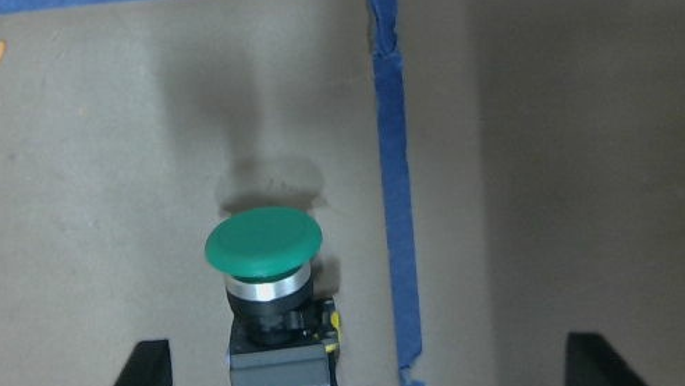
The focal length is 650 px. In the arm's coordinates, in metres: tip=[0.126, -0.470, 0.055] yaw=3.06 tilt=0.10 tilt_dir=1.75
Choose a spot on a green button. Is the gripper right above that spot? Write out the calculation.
Green button: at (265, 250)
Going straight down, the gripper lands at: (342, 234)
Gap right in the image ≈ -0.027 m
Gap up in the image ≈ 0.007 m (as if seen from straight overhead; perspective puts the point's pixel below the landing spot)
Image right, in the arm's axes = (cos(yaw), sin(yaw)) = (cos(3.06), sin(3.06)) = (-0.997, 0.082)
Image up, in the arm's axes = (-sin(yaw), cos(yaw)) = (-0.082, -0.997)
Move = gap right * image right + gap up * image up = -0.027 * (-0.997, 0.082) + 0.007 * (-0.082, -0.997) = (0.026, -0.009) m
New position = tip + move = (0.126, -0.470) + (0.026, -0.009) = (0.152, -0.479) m
Length of the move = sqrt(0.026^2 + (-0.009)^2) = 0.028 m
Lined up (within 0.02 m)? 0.028 >= 0.02, so no
